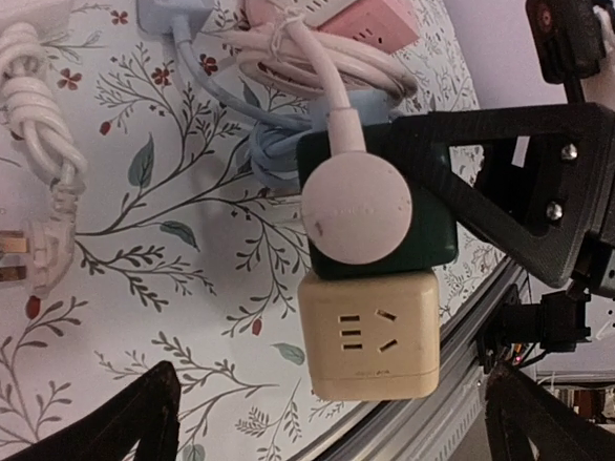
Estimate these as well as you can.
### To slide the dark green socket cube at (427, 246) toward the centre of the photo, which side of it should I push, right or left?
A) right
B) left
A

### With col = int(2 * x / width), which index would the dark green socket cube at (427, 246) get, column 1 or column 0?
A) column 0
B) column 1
B

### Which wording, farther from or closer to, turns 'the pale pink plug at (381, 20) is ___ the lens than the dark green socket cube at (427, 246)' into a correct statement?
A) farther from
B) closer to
A

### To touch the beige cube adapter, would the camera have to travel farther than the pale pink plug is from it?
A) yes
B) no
B

